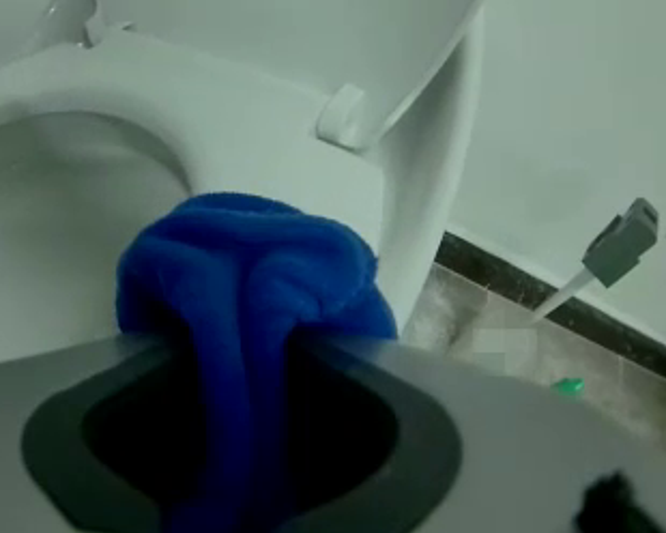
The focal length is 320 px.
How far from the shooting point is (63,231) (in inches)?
9.45

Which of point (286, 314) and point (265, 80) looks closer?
point (286, 314)

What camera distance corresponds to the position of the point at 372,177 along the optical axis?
17.1 cm

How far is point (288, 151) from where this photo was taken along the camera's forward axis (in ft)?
0.556

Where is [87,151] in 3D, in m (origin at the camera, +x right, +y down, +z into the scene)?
(-0.232, -0.098, 0.236)

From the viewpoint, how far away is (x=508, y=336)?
28.79 inches

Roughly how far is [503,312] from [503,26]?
1.890 ft

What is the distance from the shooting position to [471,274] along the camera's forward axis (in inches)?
28.98

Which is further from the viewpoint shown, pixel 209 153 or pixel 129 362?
pixel 209 153

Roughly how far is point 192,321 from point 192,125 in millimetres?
135

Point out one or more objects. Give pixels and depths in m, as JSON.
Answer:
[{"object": "seat", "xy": [179, 78], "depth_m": 0.185}, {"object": "cloth", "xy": [252, 304], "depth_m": 0.097}]

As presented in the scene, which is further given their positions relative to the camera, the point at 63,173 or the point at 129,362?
the point at 63,173

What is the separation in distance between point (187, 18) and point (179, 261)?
225 mm

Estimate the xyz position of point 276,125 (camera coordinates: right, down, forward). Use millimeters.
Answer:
(-31, -82, 177)

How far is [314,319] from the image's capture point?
0.106 m

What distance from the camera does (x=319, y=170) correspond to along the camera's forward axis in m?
0.167

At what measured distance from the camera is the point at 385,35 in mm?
160

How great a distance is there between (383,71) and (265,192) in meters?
0.105
